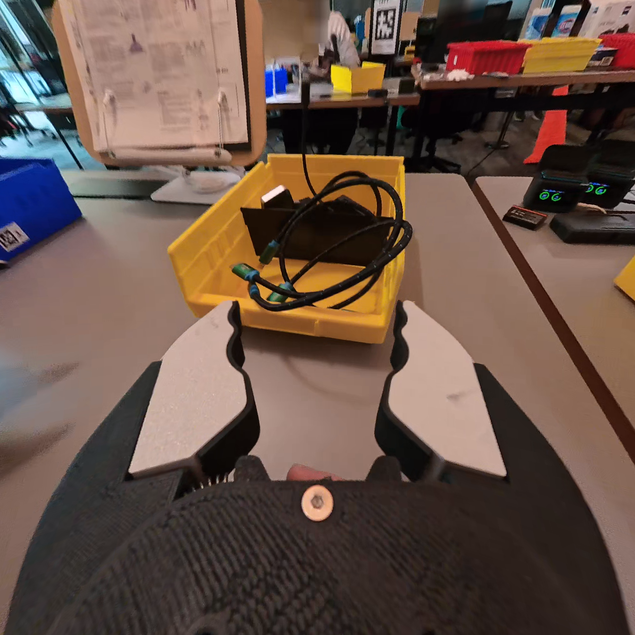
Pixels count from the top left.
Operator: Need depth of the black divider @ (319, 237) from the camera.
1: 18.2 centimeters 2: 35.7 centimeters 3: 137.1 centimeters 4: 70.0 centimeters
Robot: 2: 35.7 centimeters
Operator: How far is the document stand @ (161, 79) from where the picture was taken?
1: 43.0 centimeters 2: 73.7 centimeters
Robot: 1: 43.0 centimeters
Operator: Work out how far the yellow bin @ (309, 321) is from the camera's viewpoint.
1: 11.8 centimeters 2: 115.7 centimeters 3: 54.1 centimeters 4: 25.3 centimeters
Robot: 4: 25.3 centimeters
